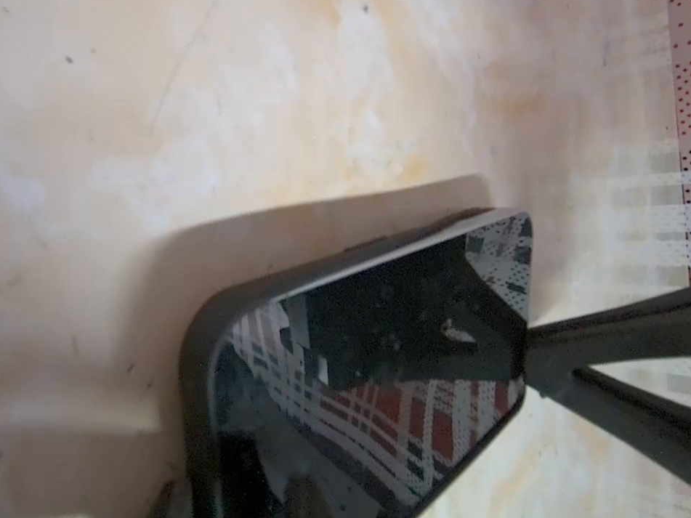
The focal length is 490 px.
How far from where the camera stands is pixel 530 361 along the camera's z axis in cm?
19.9

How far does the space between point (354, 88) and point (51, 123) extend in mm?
86

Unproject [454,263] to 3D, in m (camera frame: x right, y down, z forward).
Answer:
(0.032, 0.001, 0.167)

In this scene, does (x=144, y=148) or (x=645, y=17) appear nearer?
(x=144, y=148)

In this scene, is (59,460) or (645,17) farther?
(645,17)

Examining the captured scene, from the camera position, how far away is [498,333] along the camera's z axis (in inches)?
7.61

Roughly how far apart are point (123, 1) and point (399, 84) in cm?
9.3

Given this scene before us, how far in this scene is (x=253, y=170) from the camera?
0.109 metres

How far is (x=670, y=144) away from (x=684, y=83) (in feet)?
0.398

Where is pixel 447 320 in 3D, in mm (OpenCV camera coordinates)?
(30, 17, 166)

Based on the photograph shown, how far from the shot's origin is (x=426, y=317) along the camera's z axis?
155mm

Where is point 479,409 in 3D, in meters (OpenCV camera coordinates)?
(0.042, 0.047, 0.182)

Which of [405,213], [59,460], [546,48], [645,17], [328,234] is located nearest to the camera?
[59,460]

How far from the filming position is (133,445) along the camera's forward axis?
8.8 cm

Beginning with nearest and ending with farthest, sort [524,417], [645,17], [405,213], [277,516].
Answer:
[277,516]
[405,213]
[524,417]
[645,17]

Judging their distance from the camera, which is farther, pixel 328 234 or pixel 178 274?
pixel 328 234

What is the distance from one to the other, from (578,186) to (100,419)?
27.2cm

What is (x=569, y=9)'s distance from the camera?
0.284 metres

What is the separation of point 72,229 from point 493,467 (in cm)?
18.3

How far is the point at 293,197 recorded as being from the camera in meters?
0.120

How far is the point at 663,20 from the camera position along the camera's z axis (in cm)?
47.1

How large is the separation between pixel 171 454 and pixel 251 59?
82mm

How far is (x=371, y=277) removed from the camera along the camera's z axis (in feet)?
0.428
